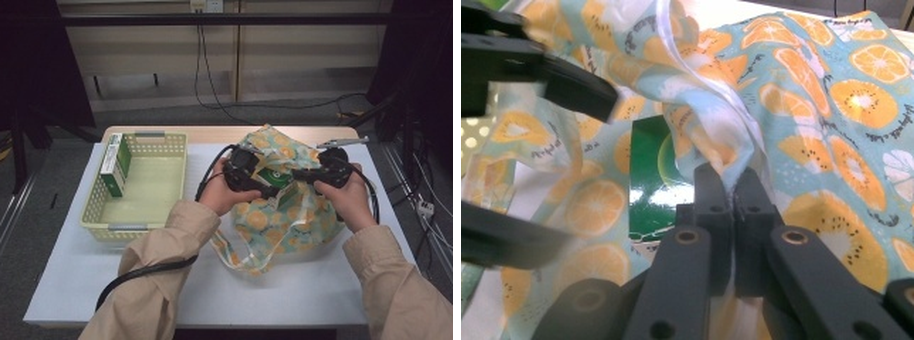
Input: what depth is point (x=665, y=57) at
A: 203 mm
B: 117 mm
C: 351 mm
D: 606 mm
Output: B
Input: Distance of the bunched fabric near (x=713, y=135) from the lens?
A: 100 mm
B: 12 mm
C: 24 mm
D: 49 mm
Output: A
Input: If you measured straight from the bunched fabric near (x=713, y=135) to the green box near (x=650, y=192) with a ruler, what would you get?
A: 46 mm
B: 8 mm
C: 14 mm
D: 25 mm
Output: A
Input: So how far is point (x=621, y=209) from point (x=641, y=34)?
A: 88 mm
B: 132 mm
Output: B
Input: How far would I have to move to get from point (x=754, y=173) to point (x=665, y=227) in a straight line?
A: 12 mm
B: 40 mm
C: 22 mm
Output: B
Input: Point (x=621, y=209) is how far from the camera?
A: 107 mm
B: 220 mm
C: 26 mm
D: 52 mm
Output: B
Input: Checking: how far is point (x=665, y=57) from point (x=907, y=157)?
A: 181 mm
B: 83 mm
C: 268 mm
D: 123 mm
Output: A
